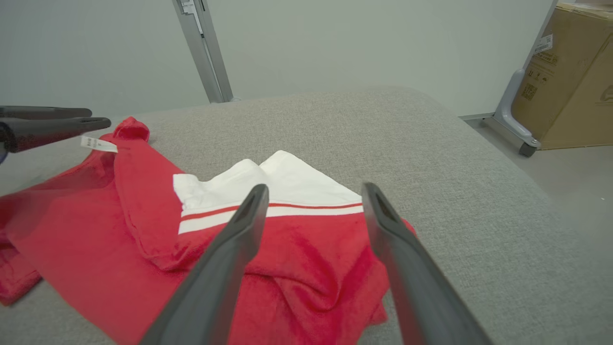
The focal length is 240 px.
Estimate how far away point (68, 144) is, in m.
0.307
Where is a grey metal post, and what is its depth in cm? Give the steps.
Position in the image: (203, 52)
Opposite edges: (191, 54), (218, 45)
Span in the image = √((218 − 191)² + (54 − 45)²) = 28 px
Real span ≈ 6.9 cm
Distance from the camera = focal length × real span ÷ span in the image = 240 × 6.9 ÷ 28 = 59.1 cm
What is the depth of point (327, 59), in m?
0.628
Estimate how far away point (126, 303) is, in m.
0.152
